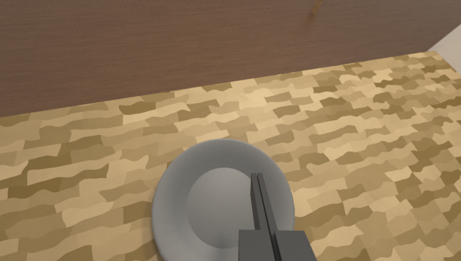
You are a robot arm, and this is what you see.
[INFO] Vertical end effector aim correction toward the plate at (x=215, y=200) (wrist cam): down
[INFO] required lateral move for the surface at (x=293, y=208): right
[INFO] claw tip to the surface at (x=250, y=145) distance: 13 centimeters
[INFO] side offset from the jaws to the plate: left: 4 centimeters
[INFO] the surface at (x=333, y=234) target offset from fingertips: right: 12 centimeters, then down: 13 centimeters, then forward: 8 centimeters
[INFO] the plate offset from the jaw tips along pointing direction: 8 centimeters
